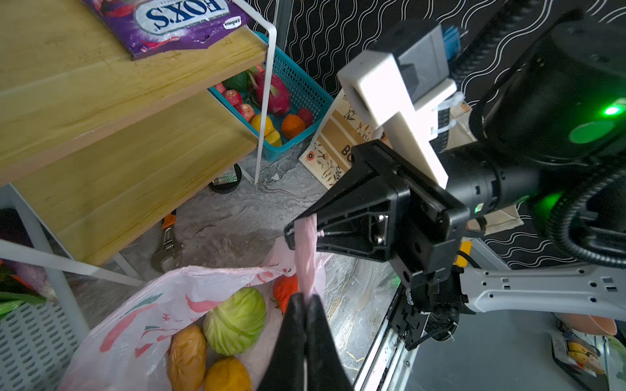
Which horizontal direction, as seen in the wrist camera image, should the cabbage be moved so it's aligned with the gripper? Right.
Moving forward 5.8 centimeters, would the gripper's fingertips go farther than the smooth yellow-brown vegetable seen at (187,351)? Write 1 for yes and 0 for no. 0
As the camera sees it, how much left or right, up or down, and forward or back does the cabbage seen at (235,321) need to travel to get to the smooth yellow-brown vegetable seen at (187,351)? Measure in centimetres. Round it. Left: 7 centimeters / down: 4 centimeters / back: 1 centimeter.
